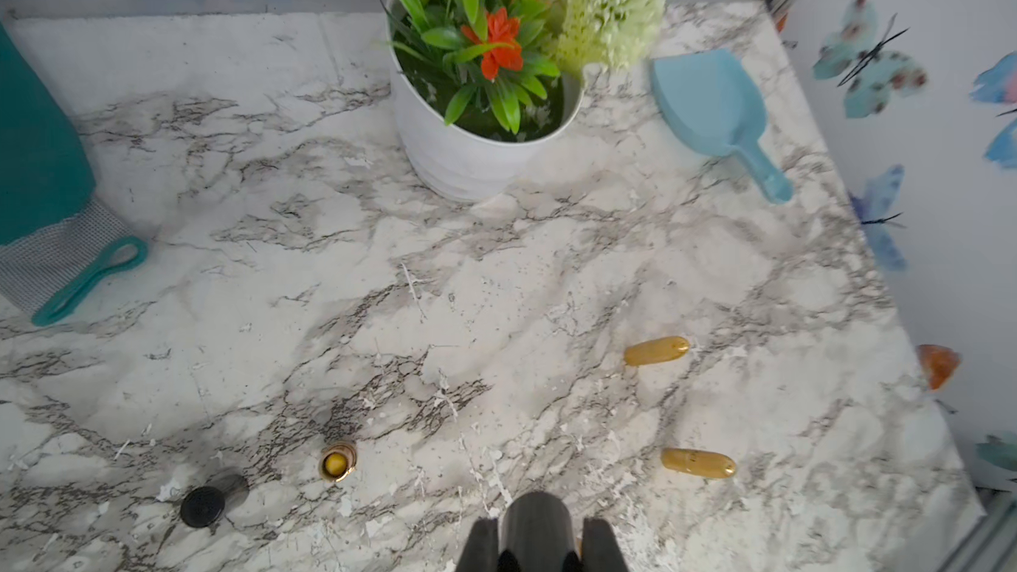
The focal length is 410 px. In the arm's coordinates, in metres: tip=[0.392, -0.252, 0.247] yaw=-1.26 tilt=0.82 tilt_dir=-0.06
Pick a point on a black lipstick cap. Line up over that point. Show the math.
Black lipstick cap: at (534, 542)
Spot straight below the gripper: (531, 536)
Offset right in the picture ≈ -0.004 m
Offset up in the picture ≈ 0.001 m
Picture right, in the arm's axes = (cos(yaw), sin(yaw)) = (cos(-1.26), sin(-1.26)) = (0.306, -0.952)
Picture up, in the arm's axes = (-sin(yaw), cos(yaw)) = (0.952, 0.306)
Move = offset right × picture right + offset up × picture up = -0.004 × (0.306, -0.952) + 0.001 × (0.952, 0.306) = (0.000, 0.004) m
Target = tip + move = (0.392, -0.252) + (0.000, 0.004) = (0.392, -0.248) m
Length of the move = √(0.000² + 0.004²) = 0.004 m
Lined up already (within 0.02 m)? 0.004 < 0.02, so yes
